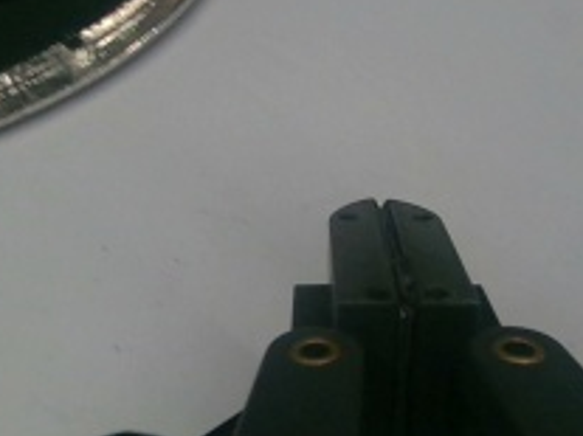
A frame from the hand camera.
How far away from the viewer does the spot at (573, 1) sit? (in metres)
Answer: 0.213
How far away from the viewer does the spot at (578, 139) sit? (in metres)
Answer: 0.176
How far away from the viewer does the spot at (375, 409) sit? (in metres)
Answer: 0.077
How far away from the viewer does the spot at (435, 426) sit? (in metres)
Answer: 0.077
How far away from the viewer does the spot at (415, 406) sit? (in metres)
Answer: 0.076
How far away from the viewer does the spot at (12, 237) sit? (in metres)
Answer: 0.162
